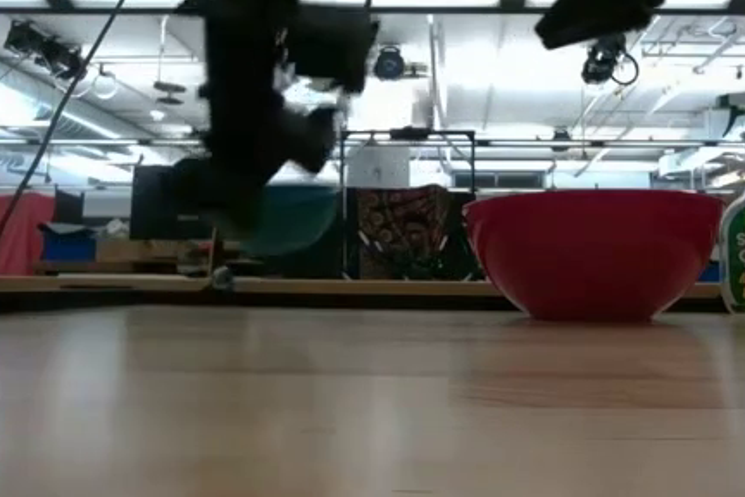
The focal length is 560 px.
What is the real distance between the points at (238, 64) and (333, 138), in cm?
9.8
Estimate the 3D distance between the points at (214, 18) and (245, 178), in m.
0.124
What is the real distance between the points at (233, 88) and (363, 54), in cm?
10.8
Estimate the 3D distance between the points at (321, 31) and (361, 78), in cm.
4.9
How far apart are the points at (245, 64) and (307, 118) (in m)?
0.075
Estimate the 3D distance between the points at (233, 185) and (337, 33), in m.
0.148
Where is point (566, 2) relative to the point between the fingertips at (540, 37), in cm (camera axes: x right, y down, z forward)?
1.3, -1.3, -4.0
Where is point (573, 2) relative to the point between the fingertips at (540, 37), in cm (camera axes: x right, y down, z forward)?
1.8, -1.2, -4.3
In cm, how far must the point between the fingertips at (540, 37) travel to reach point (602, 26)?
5.7
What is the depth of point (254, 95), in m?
0.465
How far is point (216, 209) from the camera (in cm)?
43.6
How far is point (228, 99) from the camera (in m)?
0.461
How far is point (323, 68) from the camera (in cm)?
46.5
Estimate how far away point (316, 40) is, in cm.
45.4
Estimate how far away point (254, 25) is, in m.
0.444
